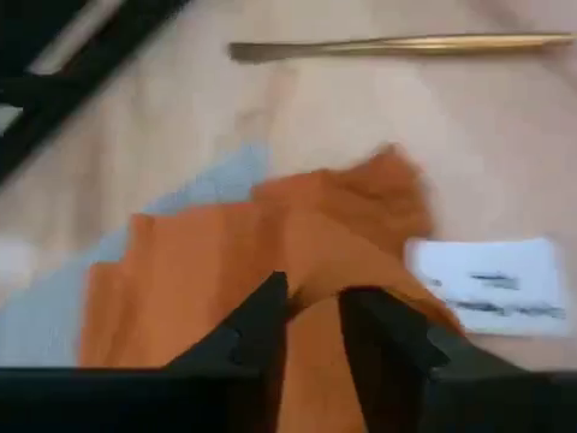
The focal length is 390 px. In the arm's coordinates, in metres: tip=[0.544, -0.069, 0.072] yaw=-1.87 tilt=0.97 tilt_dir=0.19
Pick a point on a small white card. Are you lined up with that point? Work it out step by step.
Small white card: at (489, 289)
Spot straight below the gripper: (396, 325)
Gap right in the image ≈ 0.037 m
Gap up in the image ≈ 0.009 m
Image right, in the arm's axes = (cos(yaw), sin(yaw)) = (cos(-1.87), sin(-1.87)) = (-0.295, -0.956)
Image up, in the arm's axes = (-sin(yaw), cos(yaw)) = (0.956, -0.295)
Move = gap right × image right + gap up × image up = 0.037 × (-0.295, -0.956) + 0.009 × (0.956, -0.295) = (-0.002, -0.038) m
Goal = tip + move = (0.544, -0.069) + (-0.002, -0.038) = (0.542, -0.107) m
Distance to move = √((-0.002)² + (-0.038)²) = 0.038 m
Lined up (within 0.02 m)? 0.038 ≥ 0.02, so no
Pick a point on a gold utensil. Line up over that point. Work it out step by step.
Gold utensil: at (405, 45)
Spot straight below the gripper: (396, 325)
Gap right in the image ≈ 0.027 m
Gap up in the image ≈ 0.138 m
Image right, in the arm's axes = (cos(yaw), sin(yaw)) = (cos(-1.87), sin(-1.87)) = (-0.295, -0.956)
Image up, in the arm's axes = (-sin(yaw), cos(yaw)) = (0.956, -0.295)
Move = gap right × image right + gap up × image up = 0.027 × (-0.295, -0.956) + 0.138 × (0.956, -0.295) = (0.124, -0.067) m
Goal = tip + move = (0.544, -0.069) + (0.124, -0.067) = (0.668, -0.136) m
Distance to move = √(0.124² + (-0.067)²) = 0.141 m
Lined up before moving (within 0.02 m)? 0.141 ≥ 0.02, so no
